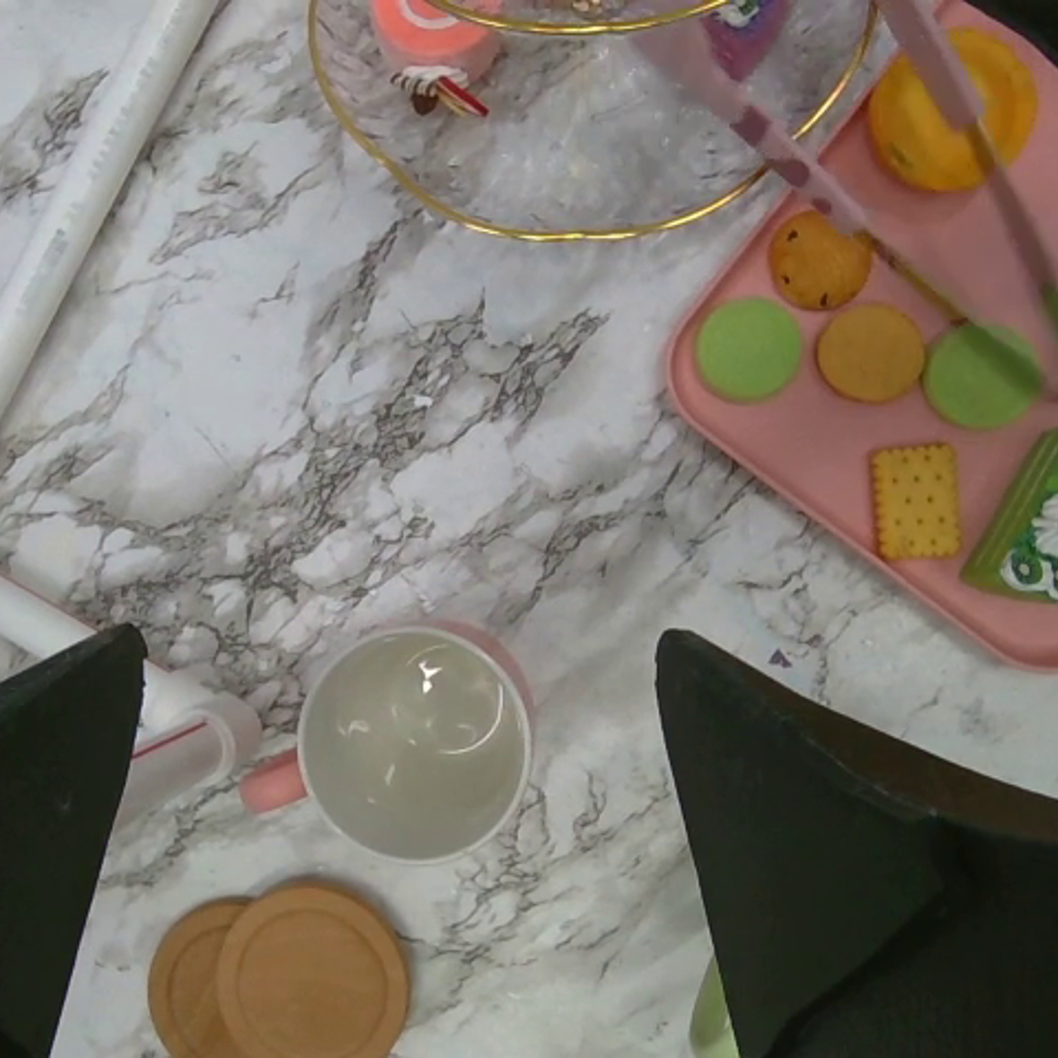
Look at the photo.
1. If the image were flipped so that left becomes right, which side of the pink mug would the green macaron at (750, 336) be on, left or right?
left
2. From the camera's view, can you rule out the green macaron being to the left of the pink mug?
yes
3. Which thirds line would the brown coaster at (314, 979) have to cross the centre of the frame to reach: right or left?
right
4. If you spun the picture half a turn, which of the pink mug or the green macaron would sit higher in the frame?
the pink mug
